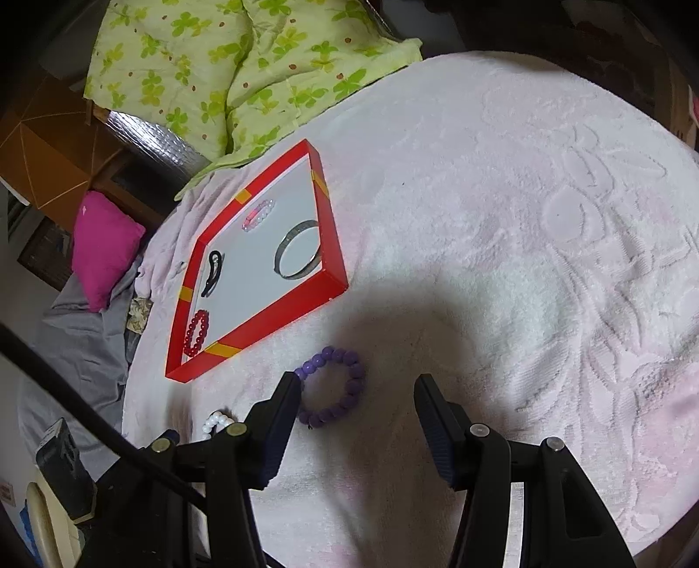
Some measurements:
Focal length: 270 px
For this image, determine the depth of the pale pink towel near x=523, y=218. About 5.9 inches.
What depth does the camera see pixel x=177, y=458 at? About 2.4 inches.
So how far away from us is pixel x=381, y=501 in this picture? About 4.8 inches.
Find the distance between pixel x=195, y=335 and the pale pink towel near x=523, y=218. About 15.0 inches.
